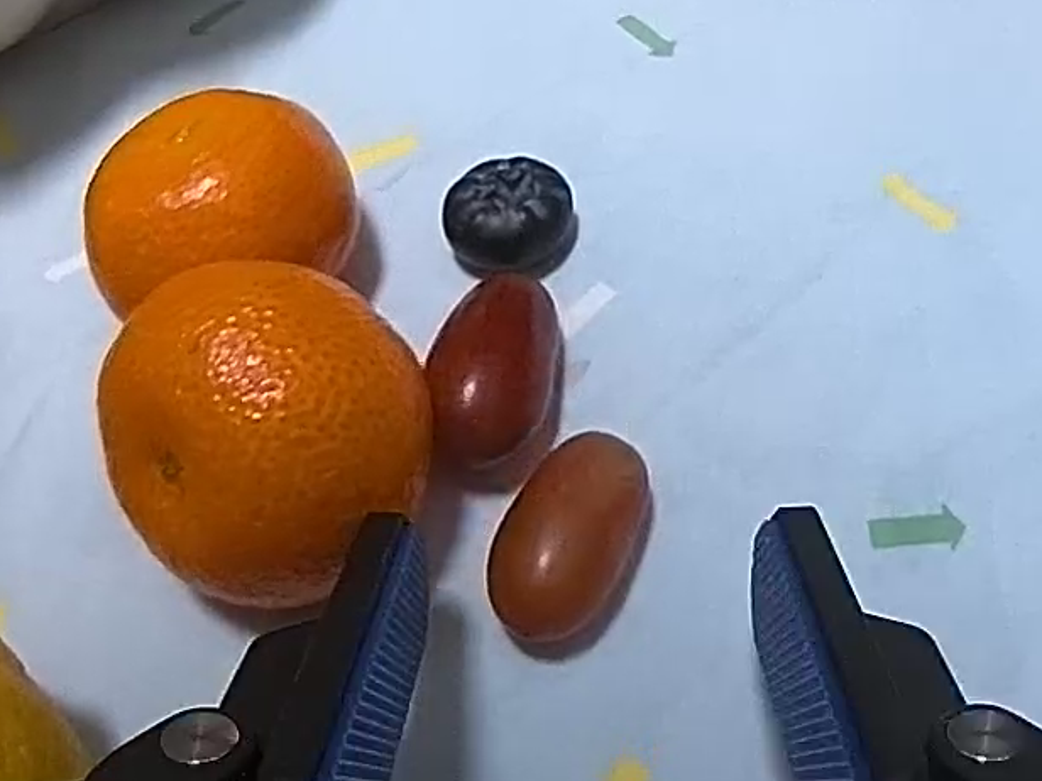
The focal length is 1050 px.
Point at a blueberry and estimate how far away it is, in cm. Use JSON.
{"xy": [510, 218], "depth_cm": 16.8}
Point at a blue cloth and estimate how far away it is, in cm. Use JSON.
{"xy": [971, 210], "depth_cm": 17.4}
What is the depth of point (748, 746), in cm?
12.4
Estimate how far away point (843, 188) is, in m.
0.180
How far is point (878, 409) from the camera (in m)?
0.152
